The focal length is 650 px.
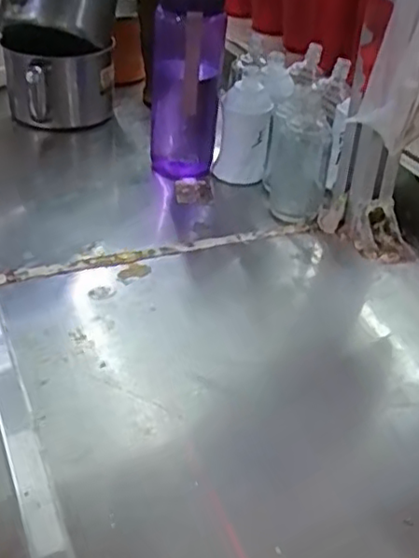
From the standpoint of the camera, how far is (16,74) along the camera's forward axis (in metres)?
0.747

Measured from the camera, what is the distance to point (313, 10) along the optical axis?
96.4 centimetres

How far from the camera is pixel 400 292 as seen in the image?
0.566 metres

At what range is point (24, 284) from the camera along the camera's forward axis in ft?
1.743

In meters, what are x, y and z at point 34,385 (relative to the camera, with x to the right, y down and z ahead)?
(-0.118, 0.072, 0.437)

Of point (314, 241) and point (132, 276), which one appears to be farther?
point (314, 241)

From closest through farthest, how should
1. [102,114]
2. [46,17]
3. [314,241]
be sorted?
[314,241] < [46,17] < [102,114]

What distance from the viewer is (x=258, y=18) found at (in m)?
1.092

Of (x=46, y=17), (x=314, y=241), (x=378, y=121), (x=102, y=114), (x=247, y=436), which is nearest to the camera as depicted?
(x=378, y=121)

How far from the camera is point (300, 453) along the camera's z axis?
1.738ft

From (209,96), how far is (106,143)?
169 millimetres

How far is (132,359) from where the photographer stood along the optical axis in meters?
0.475

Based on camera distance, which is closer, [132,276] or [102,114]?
[132,276]

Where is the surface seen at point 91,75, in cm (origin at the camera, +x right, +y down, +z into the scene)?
(-13.5, -23.4, 74.5)

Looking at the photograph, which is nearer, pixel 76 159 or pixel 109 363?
pixel 109 363

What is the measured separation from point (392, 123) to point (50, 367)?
0.975ft

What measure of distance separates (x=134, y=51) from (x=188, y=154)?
0.763 ft

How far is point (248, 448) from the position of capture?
0.528 m

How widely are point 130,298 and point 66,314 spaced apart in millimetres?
54

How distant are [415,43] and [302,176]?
221 millimetres

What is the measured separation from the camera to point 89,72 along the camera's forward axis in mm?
737

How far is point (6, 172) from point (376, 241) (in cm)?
46.0

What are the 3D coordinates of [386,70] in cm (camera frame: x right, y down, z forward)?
(12.0, -14.2, 43.9)
